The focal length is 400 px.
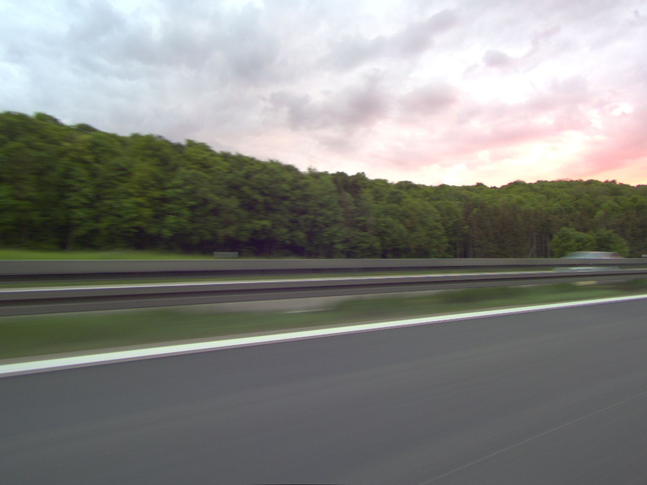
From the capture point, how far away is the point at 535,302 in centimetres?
1103

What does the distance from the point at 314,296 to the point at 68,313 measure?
4127mm

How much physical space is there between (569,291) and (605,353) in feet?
27.8

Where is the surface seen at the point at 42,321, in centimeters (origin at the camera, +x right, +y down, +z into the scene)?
(-458, 124, 622)

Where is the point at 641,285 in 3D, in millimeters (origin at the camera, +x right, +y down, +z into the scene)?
(12610, 1665, 16597)

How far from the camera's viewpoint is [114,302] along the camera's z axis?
225 inches

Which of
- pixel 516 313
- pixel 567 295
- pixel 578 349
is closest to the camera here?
pixel 578 349

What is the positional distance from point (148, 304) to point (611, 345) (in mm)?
7173

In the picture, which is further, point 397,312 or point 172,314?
point 397,312

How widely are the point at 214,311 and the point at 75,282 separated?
3.10 metres

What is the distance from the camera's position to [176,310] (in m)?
7.35

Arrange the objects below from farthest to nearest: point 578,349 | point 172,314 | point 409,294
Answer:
point 409,294, point 172,314, point 578,349

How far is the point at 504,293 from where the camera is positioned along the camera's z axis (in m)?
11.8

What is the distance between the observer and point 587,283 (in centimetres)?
1620

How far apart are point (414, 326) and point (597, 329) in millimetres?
3426

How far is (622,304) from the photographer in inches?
439

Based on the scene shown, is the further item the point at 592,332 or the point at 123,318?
the point at 592,332

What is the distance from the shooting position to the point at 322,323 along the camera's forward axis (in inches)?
286

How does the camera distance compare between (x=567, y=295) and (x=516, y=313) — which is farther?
(x=567, y=295)

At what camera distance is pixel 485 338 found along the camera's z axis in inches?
259

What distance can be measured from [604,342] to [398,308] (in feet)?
12.7

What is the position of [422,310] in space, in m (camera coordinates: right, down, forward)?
(2.25, 1.48, 9.24)

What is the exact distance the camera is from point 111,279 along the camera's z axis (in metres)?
7.55
